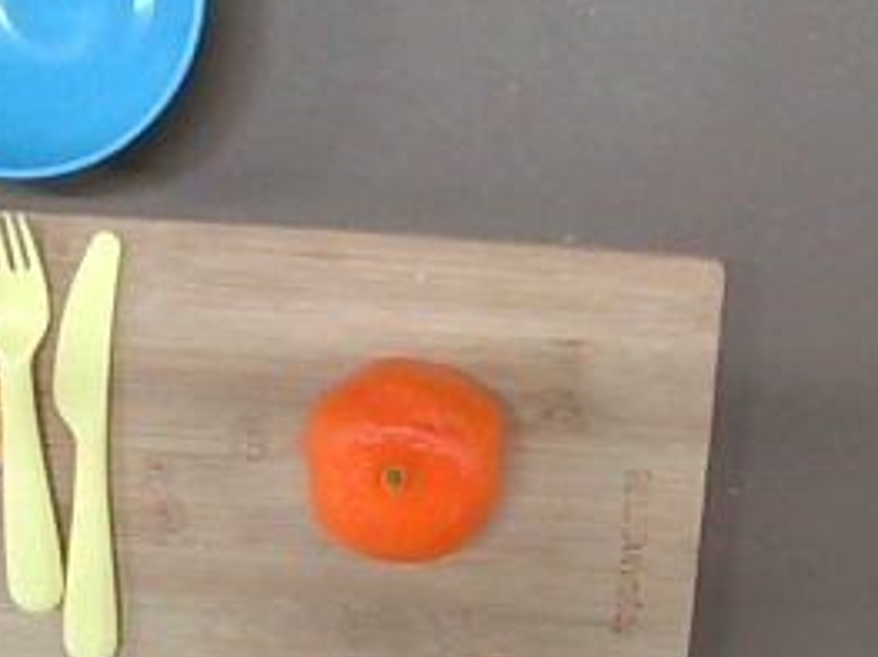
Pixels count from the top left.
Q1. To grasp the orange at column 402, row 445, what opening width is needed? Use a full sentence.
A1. A grasp on the orange at column 402, row 445 requires a jaw opening of about 6.7 cm.

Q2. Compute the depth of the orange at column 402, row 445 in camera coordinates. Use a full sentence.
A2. The range from the camera to the orange at column 402, row 445 is 44.4 cm.

